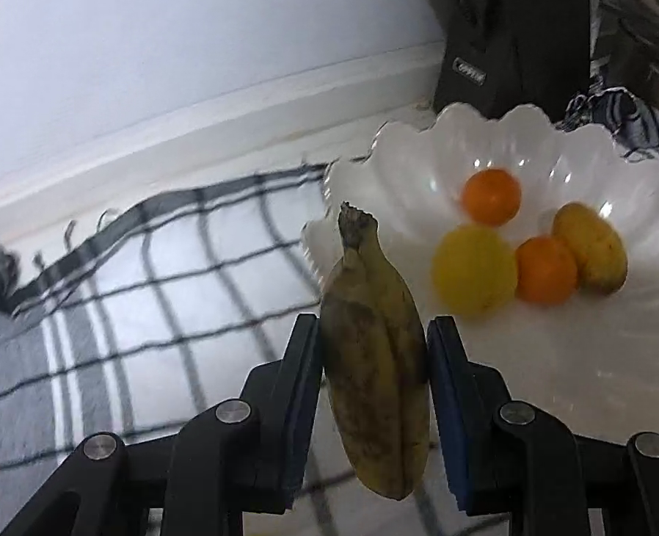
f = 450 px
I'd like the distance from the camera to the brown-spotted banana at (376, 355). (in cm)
approximately 10.1 centimetres
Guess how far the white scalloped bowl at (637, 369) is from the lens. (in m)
approximately 0.238 metres
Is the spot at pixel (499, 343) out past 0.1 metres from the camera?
yep
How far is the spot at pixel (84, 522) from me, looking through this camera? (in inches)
approximately 2.0 inches
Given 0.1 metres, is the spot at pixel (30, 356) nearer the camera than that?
nope
